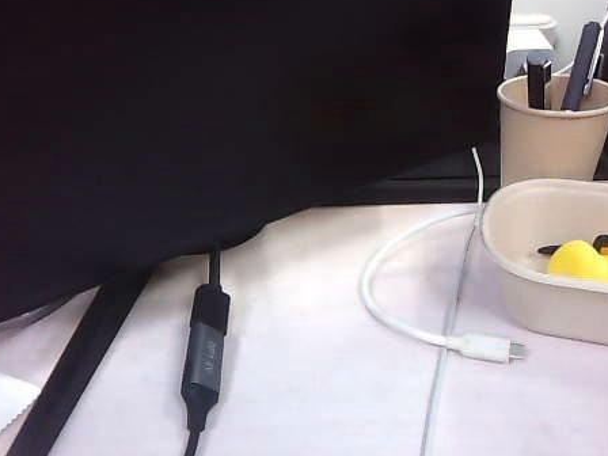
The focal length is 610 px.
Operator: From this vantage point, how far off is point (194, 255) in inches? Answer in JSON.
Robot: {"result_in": 16.5}
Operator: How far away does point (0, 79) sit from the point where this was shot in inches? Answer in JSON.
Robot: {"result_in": 10.3}
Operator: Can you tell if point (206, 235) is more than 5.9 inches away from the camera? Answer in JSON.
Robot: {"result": true}
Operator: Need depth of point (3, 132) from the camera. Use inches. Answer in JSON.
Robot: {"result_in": 10.7}
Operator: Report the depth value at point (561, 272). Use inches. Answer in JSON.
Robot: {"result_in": 12.4}
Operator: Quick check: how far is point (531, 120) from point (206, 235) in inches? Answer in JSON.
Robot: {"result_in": 8.1}
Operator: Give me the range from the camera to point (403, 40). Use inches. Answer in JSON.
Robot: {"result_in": 13.9}
